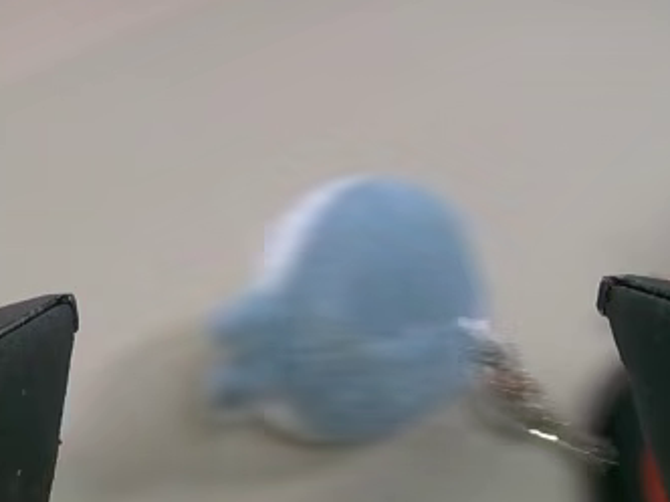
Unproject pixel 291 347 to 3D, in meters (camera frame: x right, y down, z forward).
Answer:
(-0.011, 0.025, 0.205)

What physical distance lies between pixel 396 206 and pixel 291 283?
3.8cm

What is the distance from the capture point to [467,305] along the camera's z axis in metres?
0.230

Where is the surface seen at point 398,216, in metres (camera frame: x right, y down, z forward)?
(0.017, -0.009, 0.216)

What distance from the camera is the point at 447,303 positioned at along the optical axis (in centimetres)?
22.4

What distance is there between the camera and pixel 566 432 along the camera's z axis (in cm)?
23.4

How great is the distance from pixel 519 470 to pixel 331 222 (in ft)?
0.293

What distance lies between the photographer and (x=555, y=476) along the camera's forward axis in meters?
0.226

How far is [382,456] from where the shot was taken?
231 millimetres

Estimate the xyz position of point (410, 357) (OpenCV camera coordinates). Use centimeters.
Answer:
(2.0, 2.9, 21.8)

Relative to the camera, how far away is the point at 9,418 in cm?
7.8

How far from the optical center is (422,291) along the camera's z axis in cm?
21.9

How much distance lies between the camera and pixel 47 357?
93 mm

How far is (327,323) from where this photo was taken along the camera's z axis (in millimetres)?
203
